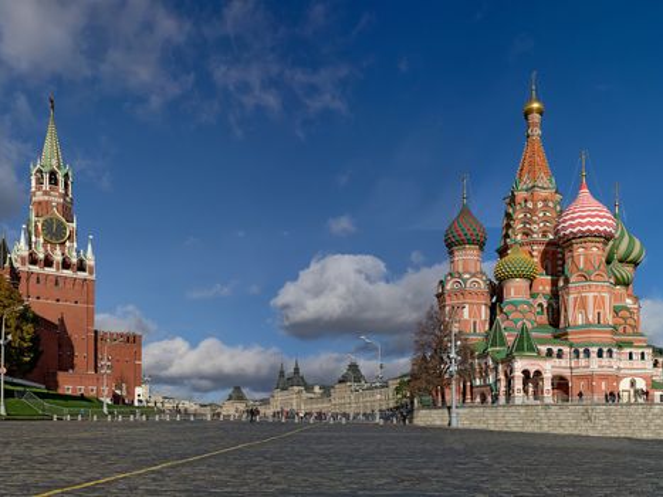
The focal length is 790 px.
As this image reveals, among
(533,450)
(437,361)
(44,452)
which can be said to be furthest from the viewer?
(437,361)

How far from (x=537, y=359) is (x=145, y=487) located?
66.2 metres

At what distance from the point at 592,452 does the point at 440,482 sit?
11.7m

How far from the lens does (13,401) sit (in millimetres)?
66770

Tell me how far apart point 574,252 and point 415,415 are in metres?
26.4

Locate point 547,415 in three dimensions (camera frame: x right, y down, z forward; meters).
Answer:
(13.00, 10.05, 47.23)

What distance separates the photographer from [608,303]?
77.3 m

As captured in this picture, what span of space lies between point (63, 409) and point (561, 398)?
46211 mm

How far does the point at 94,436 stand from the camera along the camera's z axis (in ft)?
92.5

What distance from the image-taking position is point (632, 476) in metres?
13.5

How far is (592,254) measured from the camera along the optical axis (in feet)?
257

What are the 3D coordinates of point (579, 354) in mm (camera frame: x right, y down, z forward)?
(24097, 10261, 75943)

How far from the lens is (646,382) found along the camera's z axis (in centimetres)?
7697

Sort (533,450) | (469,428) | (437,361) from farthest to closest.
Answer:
1. (437,361)
2. (469,428)
3. (533,450)

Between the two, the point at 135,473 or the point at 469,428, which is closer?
the point at 135,473

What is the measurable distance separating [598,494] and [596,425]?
36880 millimetres

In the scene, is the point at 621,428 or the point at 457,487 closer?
the point at 457,487

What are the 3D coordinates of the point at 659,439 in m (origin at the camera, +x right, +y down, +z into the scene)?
(17.48, 10.18, 41.61)

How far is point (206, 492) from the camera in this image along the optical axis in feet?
33.9

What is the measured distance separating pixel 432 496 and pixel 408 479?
8.28 feet

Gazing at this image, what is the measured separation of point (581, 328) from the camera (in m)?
76.8

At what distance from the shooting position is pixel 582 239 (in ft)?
257

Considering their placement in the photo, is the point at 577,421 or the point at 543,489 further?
the point at 577,421
